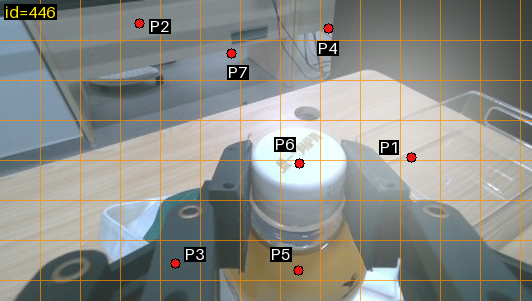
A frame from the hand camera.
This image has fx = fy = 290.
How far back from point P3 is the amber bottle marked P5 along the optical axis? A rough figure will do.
0.03 meters
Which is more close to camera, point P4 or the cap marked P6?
The cap marked P6
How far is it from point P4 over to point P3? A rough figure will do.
1.90 meters
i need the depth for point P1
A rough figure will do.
0.45 meters
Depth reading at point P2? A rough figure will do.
1.25 meters
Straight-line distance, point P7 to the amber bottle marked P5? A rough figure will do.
2.35 meters
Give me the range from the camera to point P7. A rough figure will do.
2.28 meters
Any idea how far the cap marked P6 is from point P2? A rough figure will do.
1.41 meters
